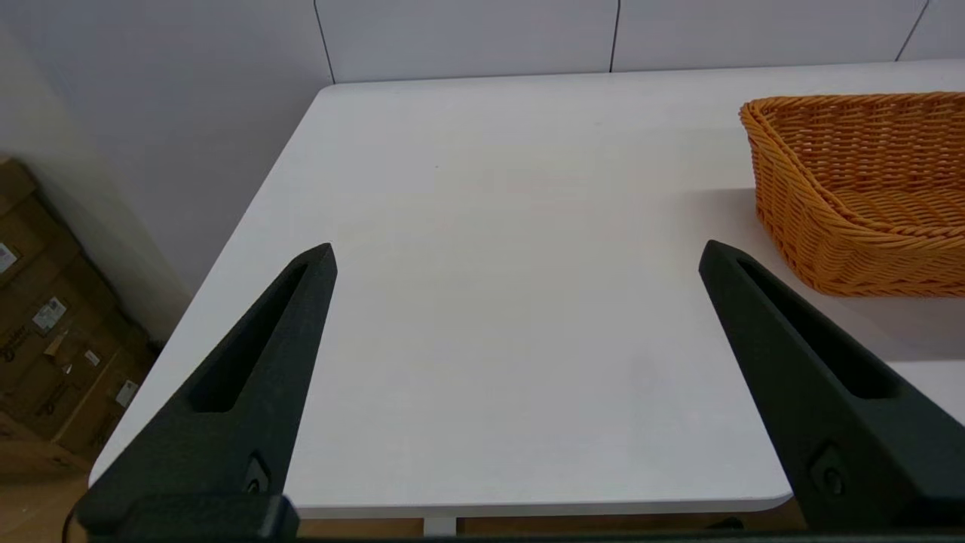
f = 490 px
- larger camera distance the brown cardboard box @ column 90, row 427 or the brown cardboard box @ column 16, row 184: the brown cardboard box @ column 90, row 427
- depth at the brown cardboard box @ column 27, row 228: 86.3 cm
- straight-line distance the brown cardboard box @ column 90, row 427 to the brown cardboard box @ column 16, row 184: 48.7 cm
